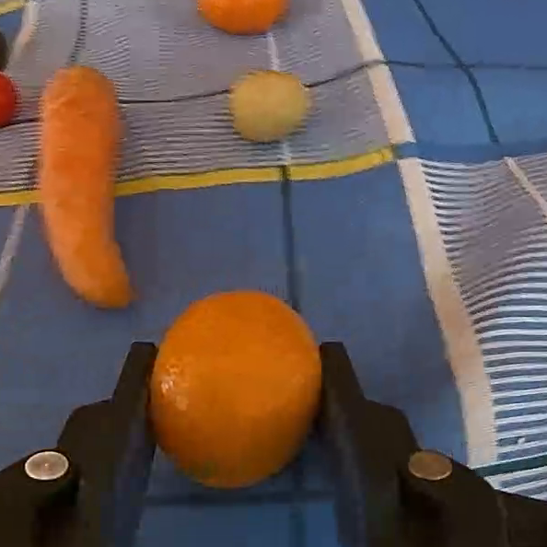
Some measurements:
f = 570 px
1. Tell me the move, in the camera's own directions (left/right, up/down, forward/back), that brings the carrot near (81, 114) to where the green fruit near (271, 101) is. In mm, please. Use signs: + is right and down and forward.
65, -4, 2
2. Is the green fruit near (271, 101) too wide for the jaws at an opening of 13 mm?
Yes.
